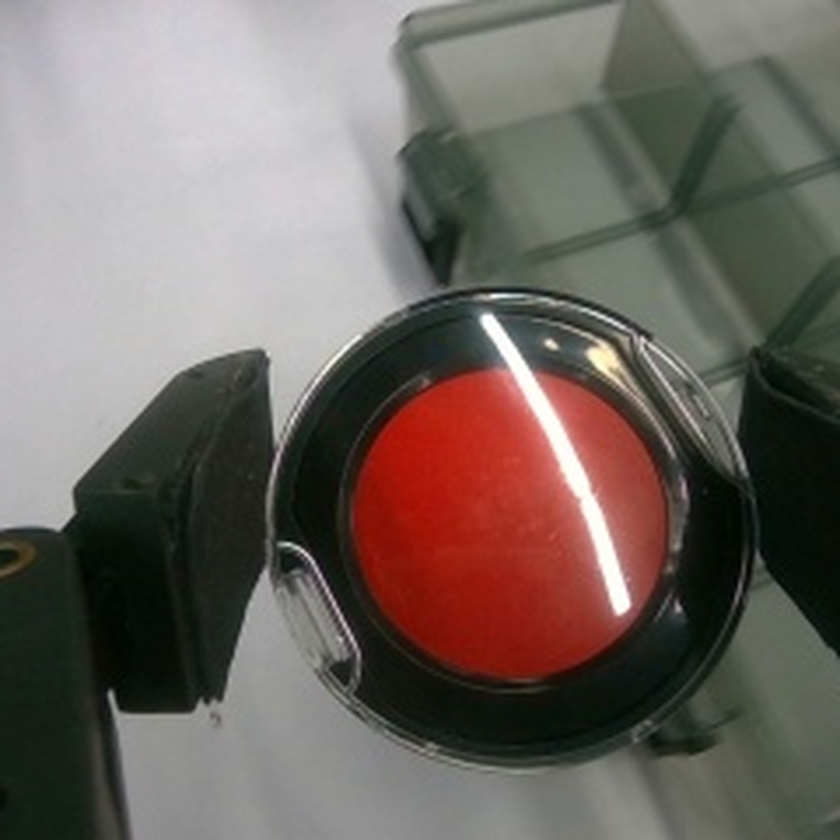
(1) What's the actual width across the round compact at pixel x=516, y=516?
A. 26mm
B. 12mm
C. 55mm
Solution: C. 55mm
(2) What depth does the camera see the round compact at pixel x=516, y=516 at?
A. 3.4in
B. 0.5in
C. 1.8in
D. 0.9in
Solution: A. 3.4in
